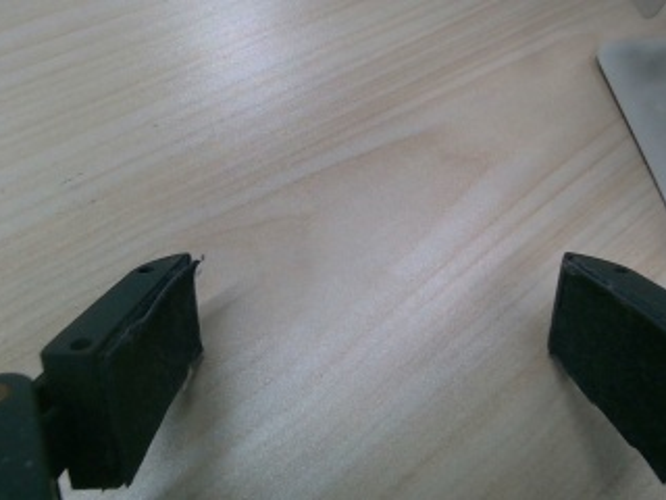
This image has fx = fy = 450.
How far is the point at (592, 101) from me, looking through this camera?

14 cm

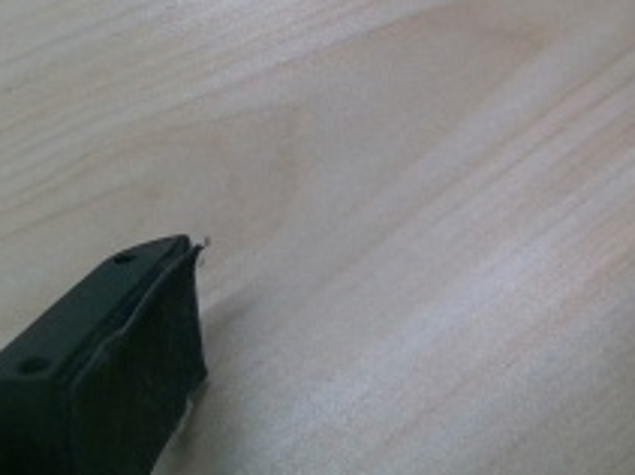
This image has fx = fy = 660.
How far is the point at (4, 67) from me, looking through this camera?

14 cm

